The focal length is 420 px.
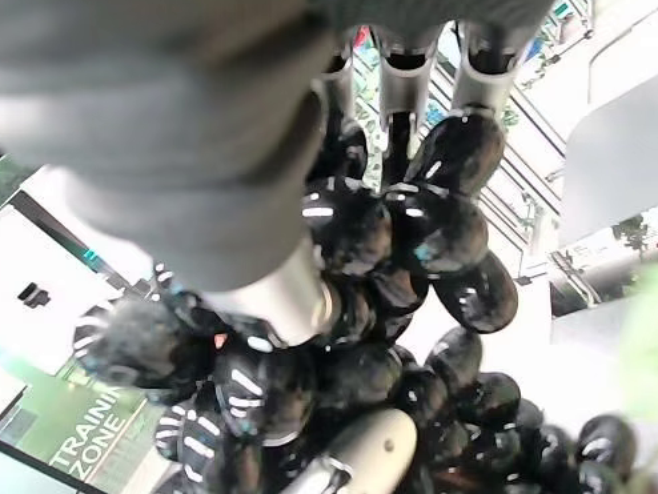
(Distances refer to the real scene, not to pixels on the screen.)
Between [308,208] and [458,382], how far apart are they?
0.289 feet

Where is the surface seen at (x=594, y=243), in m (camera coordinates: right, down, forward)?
(0.316, -0.005, 0.491)

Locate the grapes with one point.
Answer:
(377, 239)

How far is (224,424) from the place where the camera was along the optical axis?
98mm

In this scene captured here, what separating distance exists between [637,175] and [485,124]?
58.0 centimetres

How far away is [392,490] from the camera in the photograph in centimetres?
11.0

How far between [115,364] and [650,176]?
2.136 feet

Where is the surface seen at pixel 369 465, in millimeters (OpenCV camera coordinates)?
(10, 55, 105)

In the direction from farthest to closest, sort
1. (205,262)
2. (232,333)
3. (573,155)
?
(573,155) → (232,333) → (205,262)

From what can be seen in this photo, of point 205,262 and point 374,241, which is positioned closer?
point 205,262

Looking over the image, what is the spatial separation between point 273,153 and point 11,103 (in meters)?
0.031

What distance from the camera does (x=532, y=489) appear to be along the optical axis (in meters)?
0.148

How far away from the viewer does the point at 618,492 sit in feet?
0.493

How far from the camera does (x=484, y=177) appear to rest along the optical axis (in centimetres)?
11.5

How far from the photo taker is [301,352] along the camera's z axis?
96mm

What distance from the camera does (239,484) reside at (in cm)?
9.8

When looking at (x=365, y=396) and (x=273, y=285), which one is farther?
(x=365, y=396)

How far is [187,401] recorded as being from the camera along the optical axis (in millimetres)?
103
